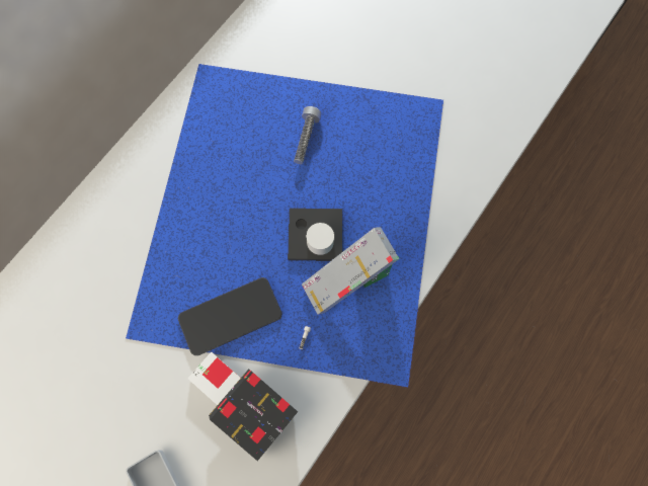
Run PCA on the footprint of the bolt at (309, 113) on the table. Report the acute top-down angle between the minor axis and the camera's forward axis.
Roughly 76°.

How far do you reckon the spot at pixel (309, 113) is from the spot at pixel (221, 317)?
Roughly 14.0 inches.

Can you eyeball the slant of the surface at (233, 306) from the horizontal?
Roughly 0°.

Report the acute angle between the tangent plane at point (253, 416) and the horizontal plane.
Roughly 16°.

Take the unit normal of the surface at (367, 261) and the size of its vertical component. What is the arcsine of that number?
Roughly 49°.

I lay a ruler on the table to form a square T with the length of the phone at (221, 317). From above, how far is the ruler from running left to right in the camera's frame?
Roughly 66°.

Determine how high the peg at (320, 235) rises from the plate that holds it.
Roughly 1.1 inches.

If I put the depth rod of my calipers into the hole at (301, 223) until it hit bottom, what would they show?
Roughly 0.2 inches.

